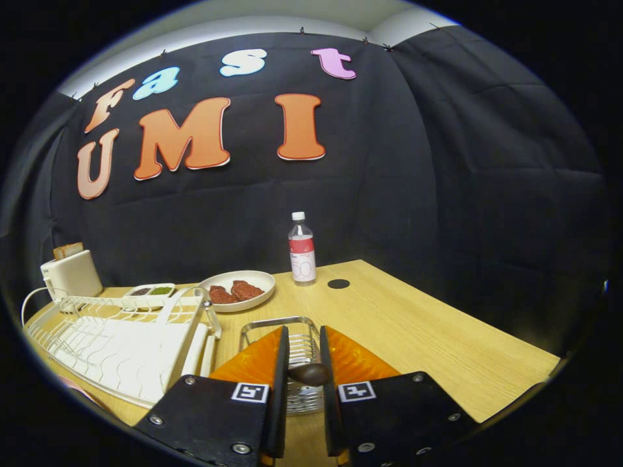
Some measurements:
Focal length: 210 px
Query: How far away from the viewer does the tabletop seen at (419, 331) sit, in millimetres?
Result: Looks like 263mm.
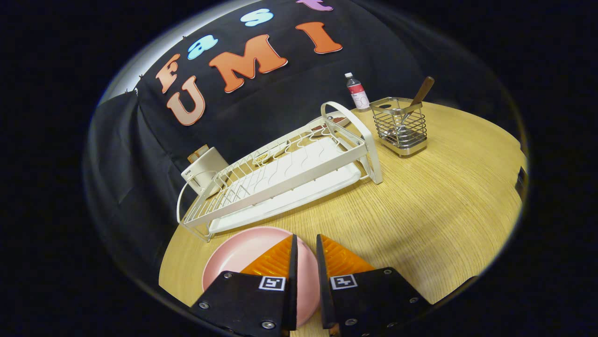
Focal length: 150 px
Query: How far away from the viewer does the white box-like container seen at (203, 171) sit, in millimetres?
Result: Looks like 472mm.
